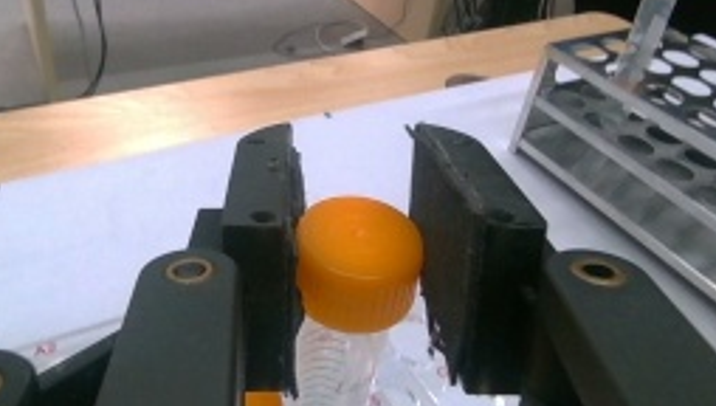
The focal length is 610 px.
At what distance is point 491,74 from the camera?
509 mm

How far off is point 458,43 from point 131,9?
180.2 cm

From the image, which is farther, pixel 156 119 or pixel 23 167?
pixel 156 119

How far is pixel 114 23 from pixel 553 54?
1896 mm

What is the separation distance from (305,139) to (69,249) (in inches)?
6.01

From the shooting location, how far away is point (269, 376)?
0.083 meters

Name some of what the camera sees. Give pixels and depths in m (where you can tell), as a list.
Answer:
- orange cap [359,272]: 0.089 m
- metal rack [708,162]

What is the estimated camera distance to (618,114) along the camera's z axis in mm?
351

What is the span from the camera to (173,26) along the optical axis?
197.0 cm

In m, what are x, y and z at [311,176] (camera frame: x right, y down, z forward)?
(-0.027, -0.015, 0.344)

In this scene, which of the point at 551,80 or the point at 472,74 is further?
the point at 472,74

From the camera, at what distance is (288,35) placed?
203.2 centimetres

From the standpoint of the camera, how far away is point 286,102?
17.21 inches

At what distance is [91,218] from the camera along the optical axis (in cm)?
29.1

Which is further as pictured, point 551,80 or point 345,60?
point 345,60

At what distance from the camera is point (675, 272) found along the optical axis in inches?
12.96

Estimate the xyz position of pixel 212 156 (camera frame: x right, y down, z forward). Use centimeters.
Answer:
(-8.4, -2.7, 34.4)

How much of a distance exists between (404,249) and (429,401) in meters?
0.163
